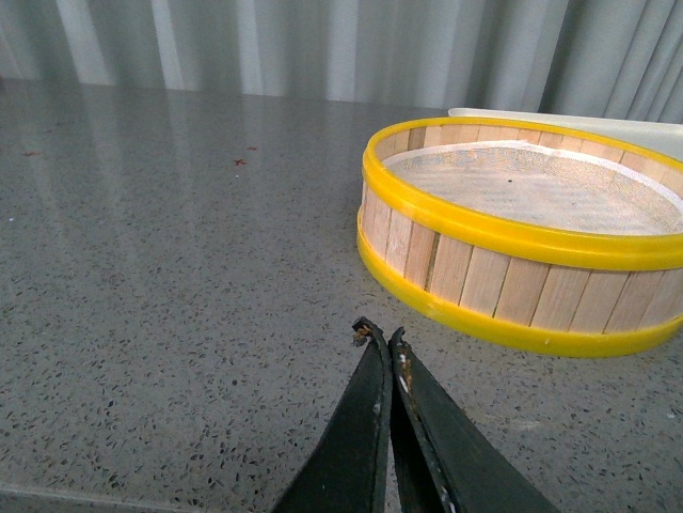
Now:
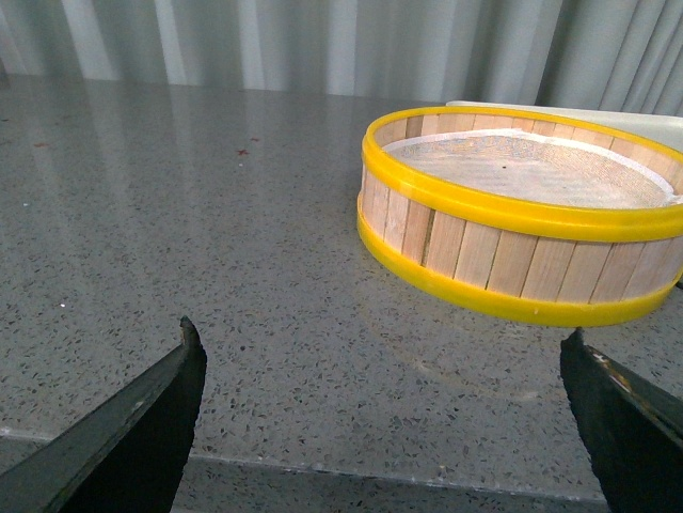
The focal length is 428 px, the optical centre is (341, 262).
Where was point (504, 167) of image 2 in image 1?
[509, 180]
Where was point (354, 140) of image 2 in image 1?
[354, 149]
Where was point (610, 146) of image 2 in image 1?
[621, 160]
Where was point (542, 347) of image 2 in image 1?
[554, 381]
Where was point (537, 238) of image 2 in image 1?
[549, 266]
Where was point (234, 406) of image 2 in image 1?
[223, 451]
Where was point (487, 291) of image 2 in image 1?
[494, 319]
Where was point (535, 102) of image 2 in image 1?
[539, 108]
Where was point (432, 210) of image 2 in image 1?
[437, 233]
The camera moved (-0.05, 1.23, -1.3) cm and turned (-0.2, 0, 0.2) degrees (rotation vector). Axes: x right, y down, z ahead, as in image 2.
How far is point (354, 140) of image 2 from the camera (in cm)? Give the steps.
Same point in image 1: (354, 149)
Lens distortion: small
With the camera's turn undone = (354, 149) rotated by (0.2, 0, -0.2) degrees = (354, 147)
Parallax in y = 147 - 140 = 7 px, too small to triangulate
Depth by eye ≈ 50.4 cm
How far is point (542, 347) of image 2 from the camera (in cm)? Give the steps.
Same point in image 1: (554, 381)
Lens distortion: small
With the camera's turn undone = (554, 381) rotated by (0.2, 0, -0.2) degrees = (554, 379)
Parallax in y = 379 - 347 = 32 px
Pixels from centre = 379 - 262 = 117 px
Depth = (focal length · move down - pixels from centre · move ahead) / parallax = (428 · 1.23 - 117 · (-1.3)) / 32 = (526.44 - (-152.1)) / 32 = 678.54 / 32 = 21.2 cm
